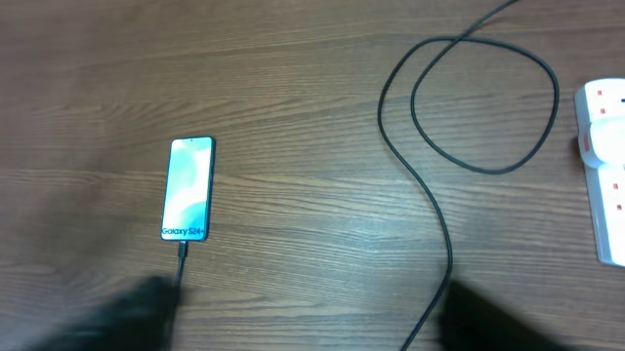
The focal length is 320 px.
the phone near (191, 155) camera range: 19 inches
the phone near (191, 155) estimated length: 6 inches
